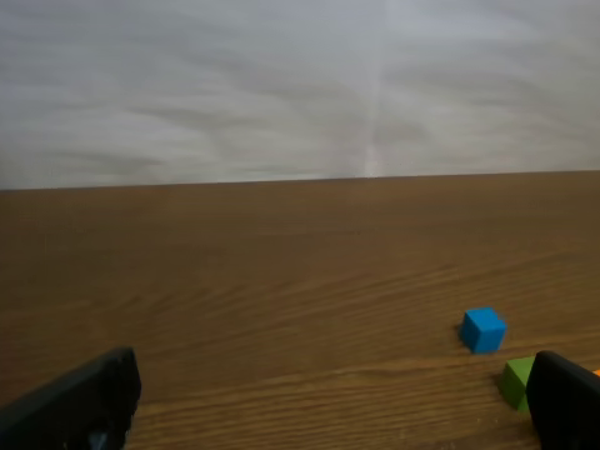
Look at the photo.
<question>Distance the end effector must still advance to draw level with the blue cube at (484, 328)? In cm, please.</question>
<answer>20.3 cm</answer>
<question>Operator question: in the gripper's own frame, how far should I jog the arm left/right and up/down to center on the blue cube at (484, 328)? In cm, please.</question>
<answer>Right: 11.8 cm, down: 15.5 cm</answer>
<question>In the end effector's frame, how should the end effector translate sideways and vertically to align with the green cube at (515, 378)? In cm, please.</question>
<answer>Right: 12.7 cm, down: 15.7 cm</answer>
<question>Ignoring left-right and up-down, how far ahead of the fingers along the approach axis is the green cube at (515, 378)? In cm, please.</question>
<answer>15.2 cm</answer>
